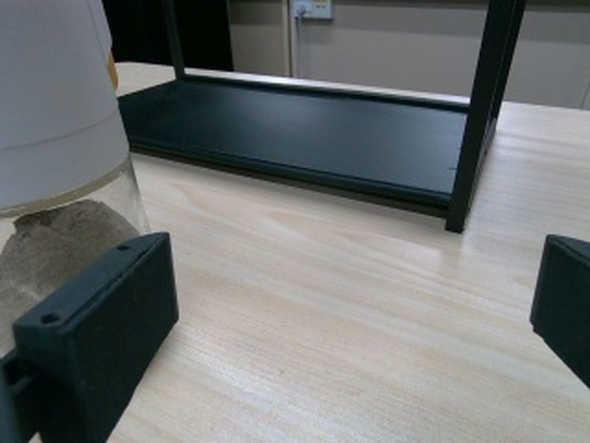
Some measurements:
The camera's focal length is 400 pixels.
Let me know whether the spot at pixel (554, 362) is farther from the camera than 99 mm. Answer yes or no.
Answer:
Yes.
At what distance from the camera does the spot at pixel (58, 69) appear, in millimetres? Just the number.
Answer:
133
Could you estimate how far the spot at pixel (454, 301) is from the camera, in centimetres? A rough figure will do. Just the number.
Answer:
23
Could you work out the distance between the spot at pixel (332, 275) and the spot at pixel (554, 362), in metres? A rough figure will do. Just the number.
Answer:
0.13
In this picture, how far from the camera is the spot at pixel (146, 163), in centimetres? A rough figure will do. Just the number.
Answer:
41
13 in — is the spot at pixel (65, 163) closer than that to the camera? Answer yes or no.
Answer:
Yes.
